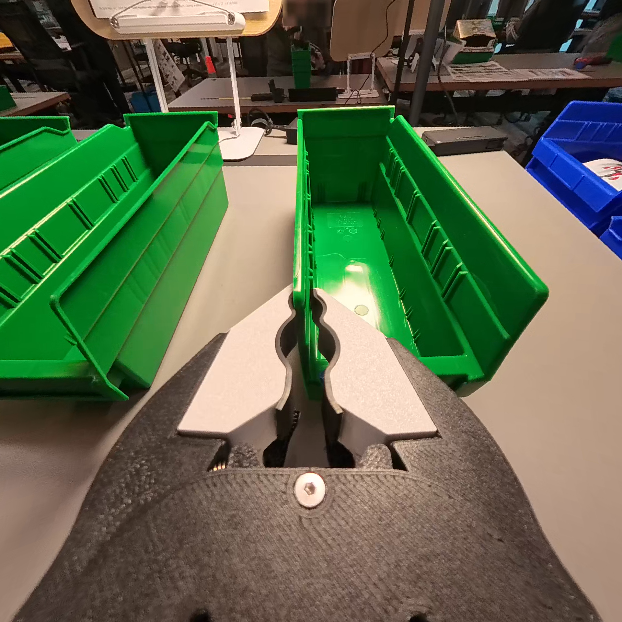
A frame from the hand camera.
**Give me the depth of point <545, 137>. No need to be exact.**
45 cm

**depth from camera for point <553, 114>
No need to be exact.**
139 cm

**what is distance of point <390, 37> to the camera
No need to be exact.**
133 cm

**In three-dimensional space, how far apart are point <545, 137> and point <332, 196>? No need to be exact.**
42 cm

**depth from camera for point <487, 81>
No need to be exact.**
127 cm

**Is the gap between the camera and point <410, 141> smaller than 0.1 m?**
no

